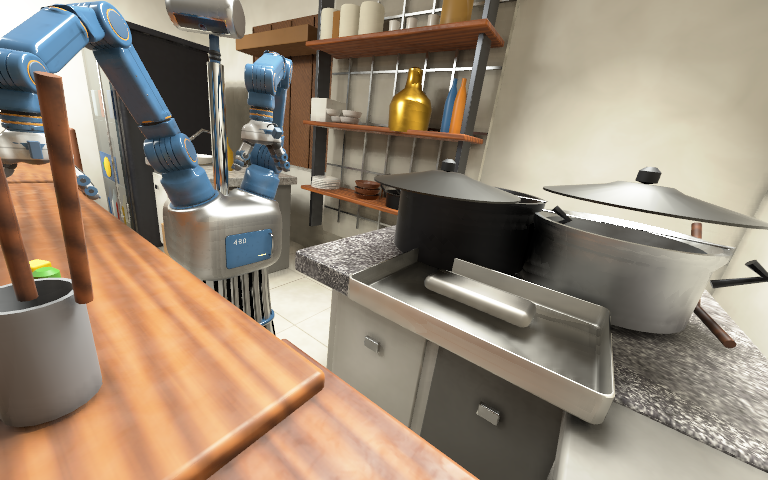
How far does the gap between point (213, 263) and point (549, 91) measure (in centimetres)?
211.0

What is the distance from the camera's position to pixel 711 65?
1451mm

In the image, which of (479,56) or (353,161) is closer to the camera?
(479,56)

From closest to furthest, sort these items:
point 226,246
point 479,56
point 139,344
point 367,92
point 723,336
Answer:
1. point 139,344
2. point 723,336
3. point 226,246
4. point 479,56
5. point 367,92

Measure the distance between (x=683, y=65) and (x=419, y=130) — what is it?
4.531ft

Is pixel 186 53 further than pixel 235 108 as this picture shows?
No

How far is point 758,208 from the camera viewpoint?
1442mm

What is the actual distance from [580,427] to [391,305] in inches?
15.29

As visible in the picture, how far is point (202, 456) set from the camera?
34.3 centimetres

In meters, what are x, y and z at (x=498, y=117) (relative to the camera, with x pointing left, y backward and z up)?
(-0.804, -2.059, 0.861)

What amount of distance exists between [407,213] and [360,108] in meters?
1.88

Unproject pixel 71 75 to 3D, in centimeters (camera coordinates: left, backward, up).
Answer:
(324.9, -304.8, 171.0)

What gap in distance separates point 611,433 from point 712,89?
6.332 ft

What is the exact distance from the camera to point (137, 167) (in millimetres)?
2720

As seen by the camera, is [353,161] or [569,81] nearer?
[569,81]

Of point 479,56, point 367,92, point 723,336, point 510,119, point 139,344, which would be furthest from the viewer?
point 367,92

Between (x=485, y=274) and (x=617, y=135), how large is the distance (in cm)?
149.8

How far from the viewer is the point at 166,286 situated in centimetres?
67.4

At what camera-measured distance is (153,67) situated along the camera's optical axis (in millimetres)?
2617

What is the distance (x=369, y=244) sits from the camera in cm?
118.5

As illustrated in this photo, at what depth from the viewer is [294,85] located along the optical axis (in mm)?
3107

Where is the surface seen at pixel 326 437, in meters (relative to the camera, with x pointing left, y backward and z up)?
(0.081, -0.412, -0.278)

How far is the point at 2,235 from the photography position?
309mm
